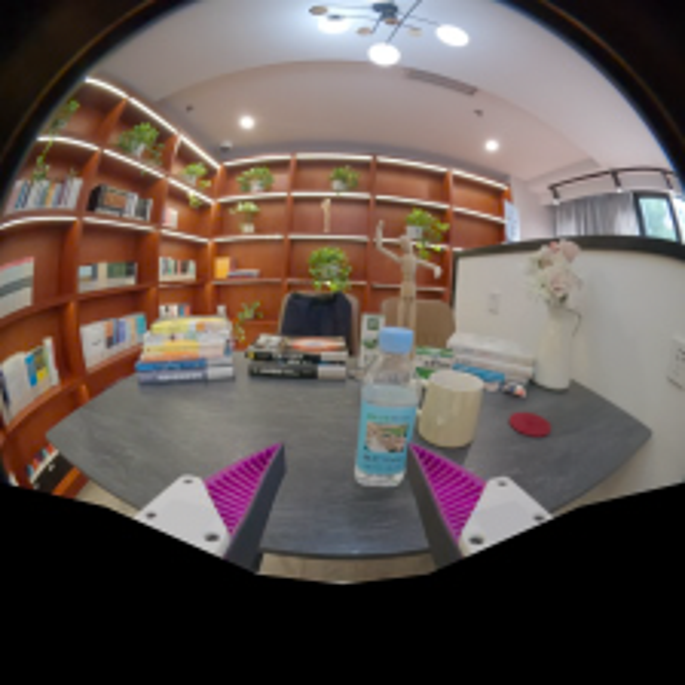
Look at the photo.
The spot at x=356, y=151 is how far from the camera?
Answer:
approximately 213.9 cm
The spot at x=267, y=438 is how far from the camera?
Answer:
approximately 33.7 cm
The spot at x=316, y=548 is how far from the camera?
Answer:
approximately 17.2 cm
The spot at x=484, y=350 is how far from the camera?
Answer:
approximately 57.0 cm
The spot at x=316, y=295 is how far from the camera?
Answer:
approximately 122.7 cm
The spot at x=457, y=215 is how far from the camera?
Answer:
approximately 239.7 cm
